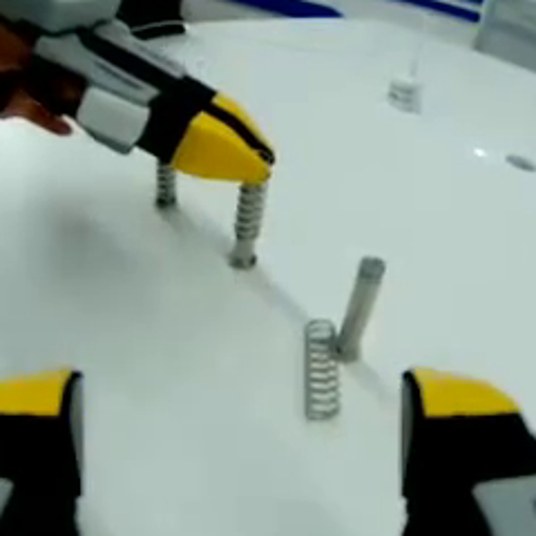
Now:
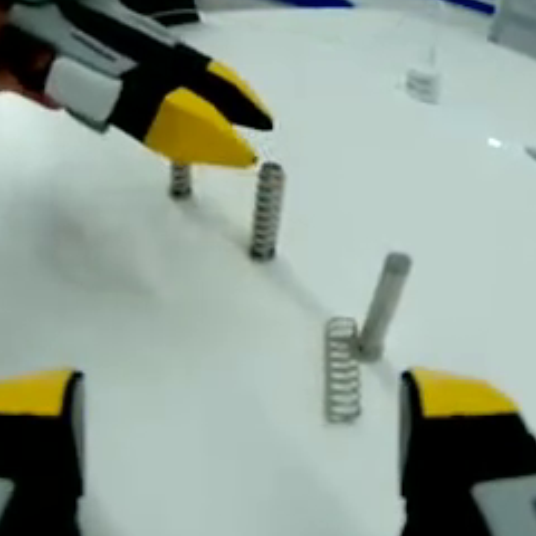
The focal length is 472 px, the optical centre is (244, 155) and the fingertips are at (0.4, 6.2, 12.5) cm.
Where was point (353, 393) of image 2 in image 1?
[331, 392]
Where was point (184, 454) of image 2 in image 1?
[175, 453]
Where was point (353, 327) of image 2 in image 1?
[331, 329]
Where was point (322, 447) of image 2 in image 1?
[305, 447]
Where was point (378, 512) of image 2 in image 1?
[368, 513]
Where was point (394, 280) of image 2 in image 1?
[368, 284]
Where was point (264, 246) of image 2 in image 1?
[246, 254]
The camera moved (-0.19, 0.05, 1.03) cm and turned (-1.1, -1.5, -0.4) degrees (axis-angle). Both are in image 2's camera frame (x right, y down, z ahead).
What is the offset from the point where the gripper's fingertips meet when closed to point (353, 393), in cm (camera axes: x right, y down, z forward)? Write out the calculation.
Match in image 1: (331, 392)
Lens distortion: too large to triangulate
Estimated depth ≈ 17.9 cm
Right of the camera ≈ 4.6 cm
Down from the camera ≈ 10.2 cm
Offset = (right, down, depth) − fingertips = (4.6, 10.2, 17.9) − (0.4, 6.2, 12.5) = (4.2, 4.0, 5.4) cm
Would closing now pinch that exact spot? no
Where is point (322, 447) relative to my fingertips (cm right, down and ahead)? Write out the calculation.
Match in image 1: (305, 447)
Lens distortion: too large to triangulate
Estimated depth ≈ 15.8 cm
Right of the camera ≈ 3.1 cm
Down from the camera ≈ 11.5 cm
Offset = (right, down, depth) − fingertips = (3.1, 11.5, 15.8) − (0.4, 6.2, 12.5) = (2.7, 5.3, 3.3) cm
Would closing now pinch that exact spot? no
